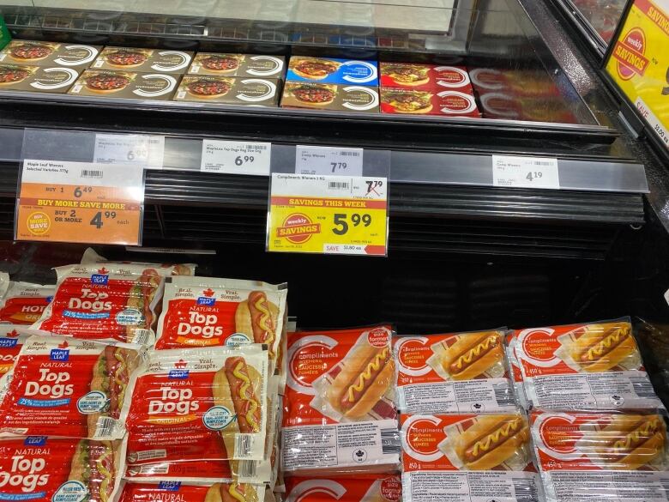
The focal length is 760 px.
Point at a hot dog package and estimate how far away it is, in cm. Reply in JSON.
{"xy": [340, 402], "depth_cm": 112.8}
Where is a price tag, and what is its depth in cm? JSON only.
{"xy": [80, 202], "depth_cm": 98.5}
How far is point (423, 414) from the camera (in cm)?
110.2
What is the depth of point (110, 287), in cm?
111.9
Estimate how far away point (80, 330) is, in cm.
107.9
